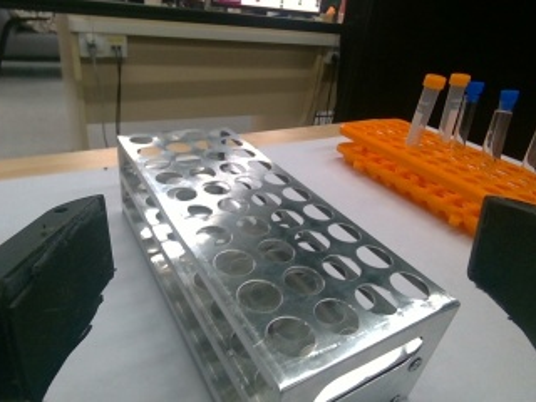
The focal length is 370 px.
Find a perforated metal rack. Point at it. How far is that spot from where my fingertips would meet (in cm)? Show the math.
Where the fingertips would meet: at (283, 207), depth: about 11.2 cm
Perforated metal rack: at (314, 319), depth: about 14.8 cm
Forward = object depth - fingertip depth = 14.8 - 11.2 = 3.6 cm
Right of the fingertips: about 1.6 cm
Down from the fingertips: about 4.6 cm
Total distance = sqrt(forward^2 + right^2 + down^2) = sqrt(3.6^2 + 1.6^2 + 4.6^2) = 6.1 cm
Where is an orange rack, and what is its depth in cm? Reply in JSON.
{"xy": [444, 175], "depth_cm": 36.9}
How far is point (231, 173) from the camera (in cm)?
25.6
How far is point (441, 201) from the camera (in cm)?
37.6
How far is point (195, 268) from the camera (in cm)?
18.6
